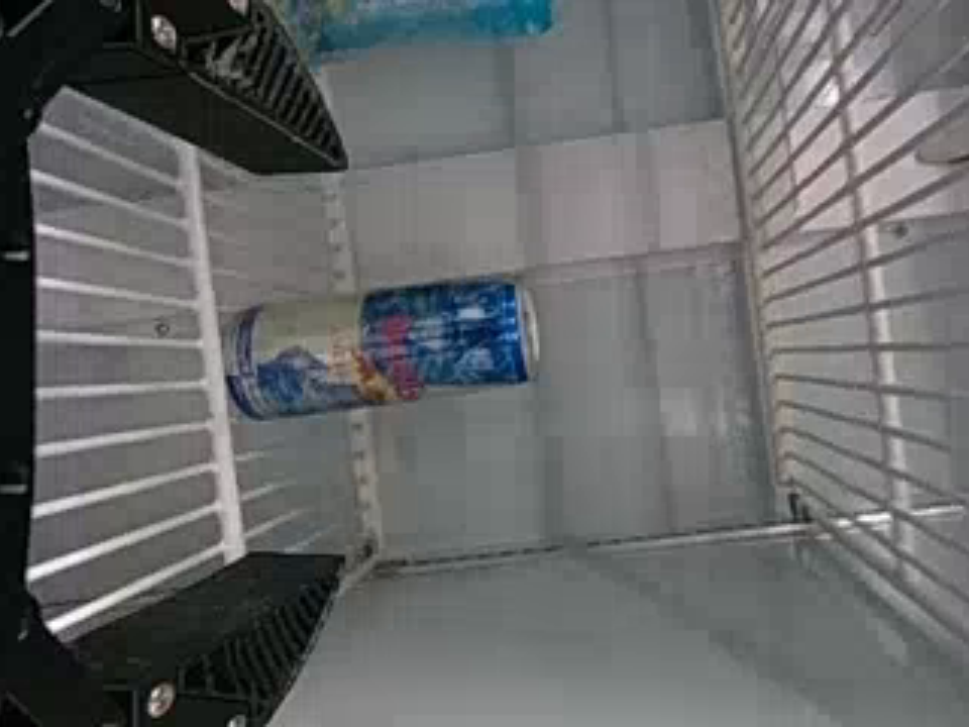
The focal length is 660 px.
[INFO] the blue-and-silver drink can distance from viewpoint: 28 centimetres
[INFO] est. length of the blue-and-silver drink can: 13 centimetres
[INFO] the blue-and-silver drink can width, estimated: 5 centimetres
